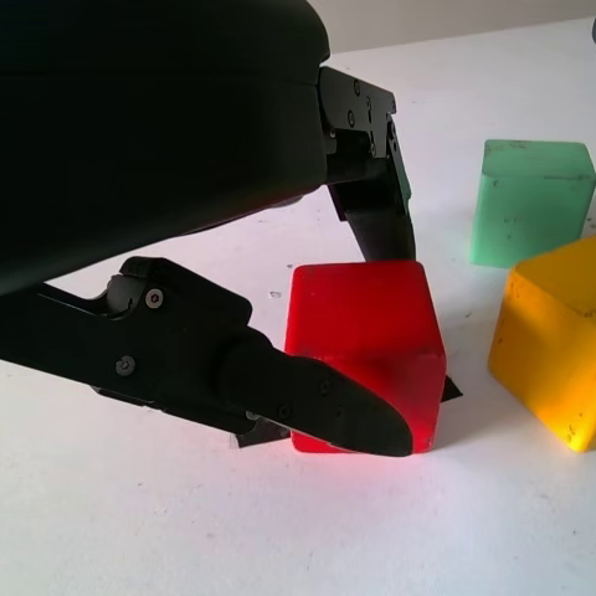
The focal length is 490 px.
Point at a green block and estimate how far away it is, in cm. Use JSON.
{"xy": [538, 183], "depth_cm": 19.8}
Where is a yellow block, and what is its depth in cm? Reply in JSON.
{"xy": [587, 348], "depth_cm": 13.7}
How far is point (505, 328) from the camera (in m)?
0.164
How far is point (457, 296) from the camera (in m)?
0.213
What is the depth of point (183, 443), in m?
0.171
